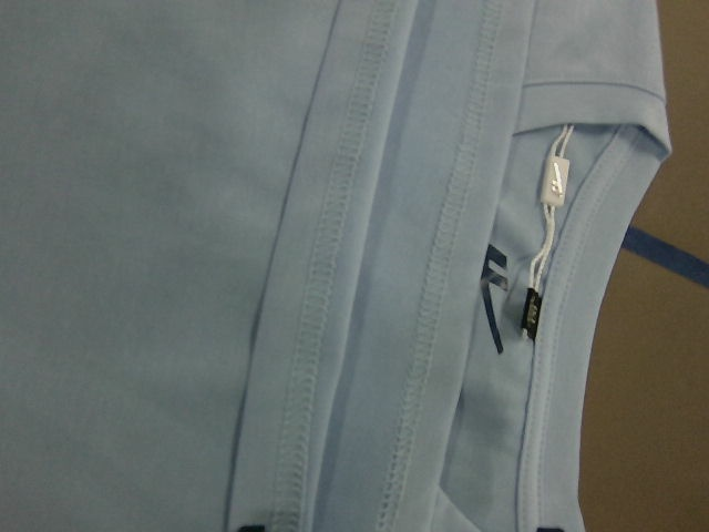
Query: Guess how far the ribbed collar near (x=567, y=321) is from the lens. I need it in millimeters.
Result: 185 mm
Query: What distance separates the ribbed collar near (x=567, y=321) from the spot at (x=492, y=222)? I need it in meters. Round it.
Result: 0.05 m
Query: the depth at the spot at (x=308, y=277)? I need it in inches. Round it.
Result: 6 in
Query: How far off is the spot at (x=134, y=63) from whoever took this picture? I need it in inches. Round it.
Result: 6 in
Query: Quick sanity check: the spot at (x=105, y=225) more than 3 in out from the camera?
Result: yes
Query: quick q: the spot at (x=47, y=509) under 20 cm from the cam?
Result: yes
